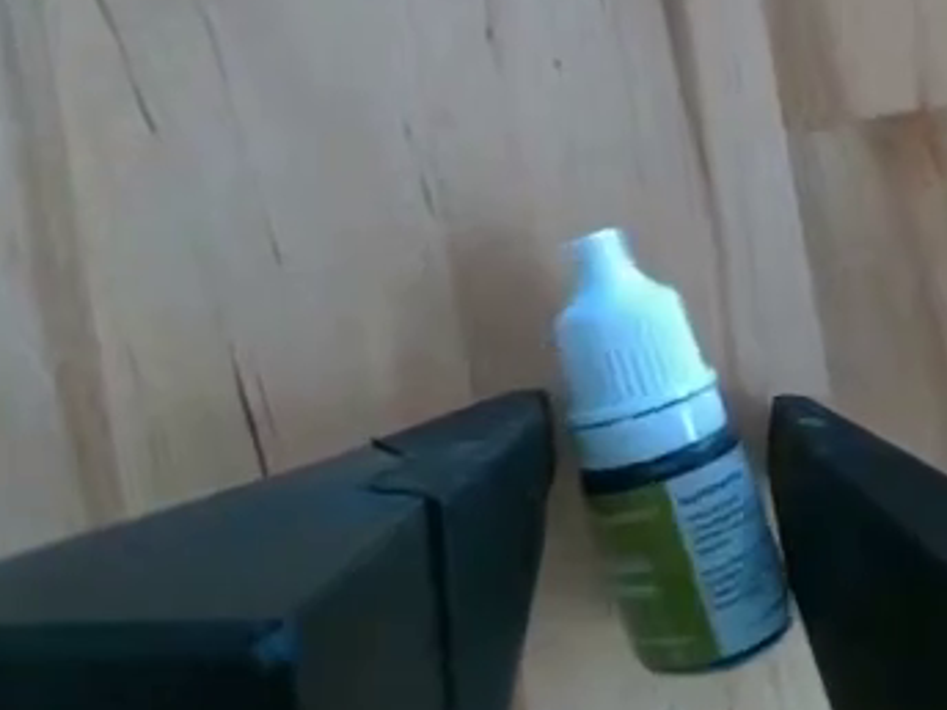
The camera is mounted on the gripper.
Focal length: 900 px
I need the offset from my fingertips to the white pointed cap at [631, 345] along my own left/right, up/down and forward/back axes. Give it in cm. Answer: Travel 0.6 cm left, 1.9 cm up and 1.6 cm back.
